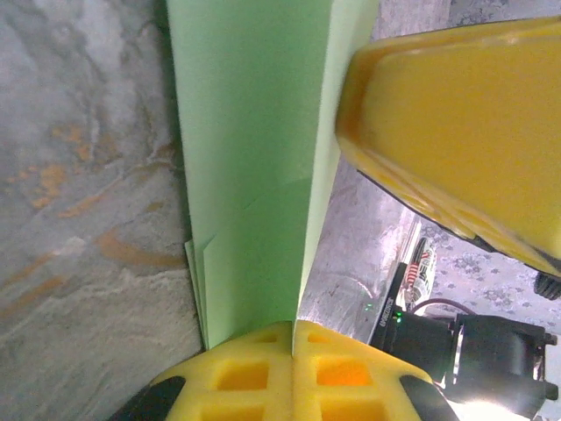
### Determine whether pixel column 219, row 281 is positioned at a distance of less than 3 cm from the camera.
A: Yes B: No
B

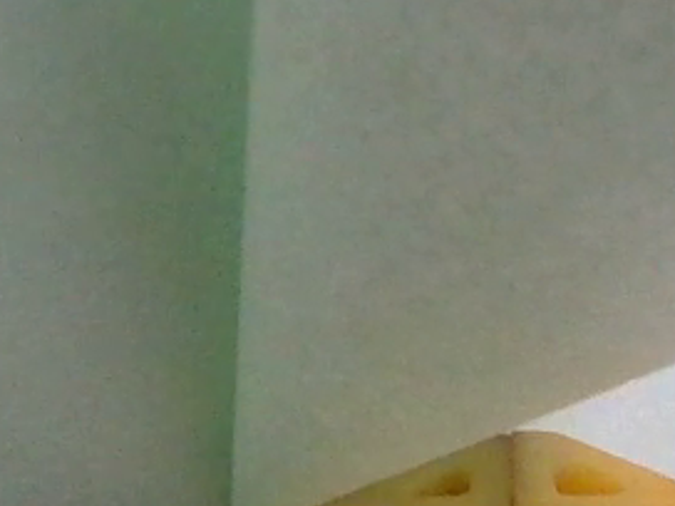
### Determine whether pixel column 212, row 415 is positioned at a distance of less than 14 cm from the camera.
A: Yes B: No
A

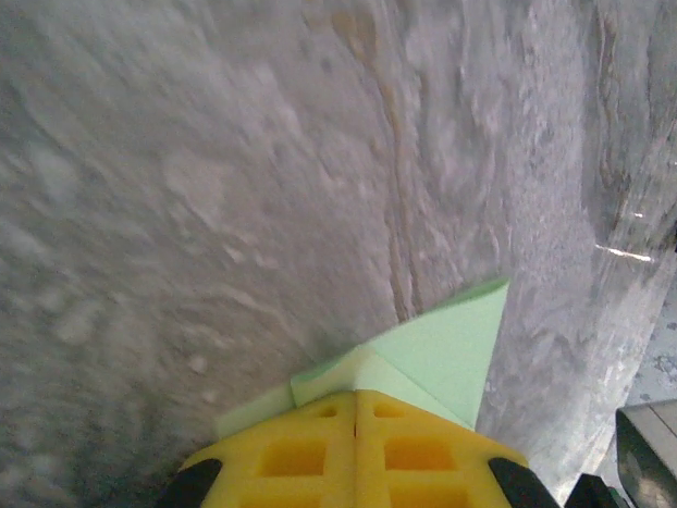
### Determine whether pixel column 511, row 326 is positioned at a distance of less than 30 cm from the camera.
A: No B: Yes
B

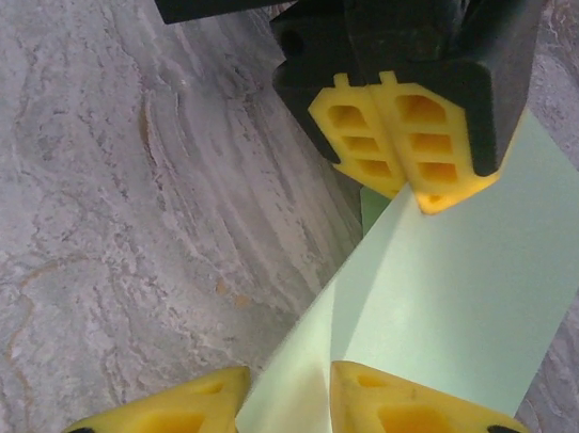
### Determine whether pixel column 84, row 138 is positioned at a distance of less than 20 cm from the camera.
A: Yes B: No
A

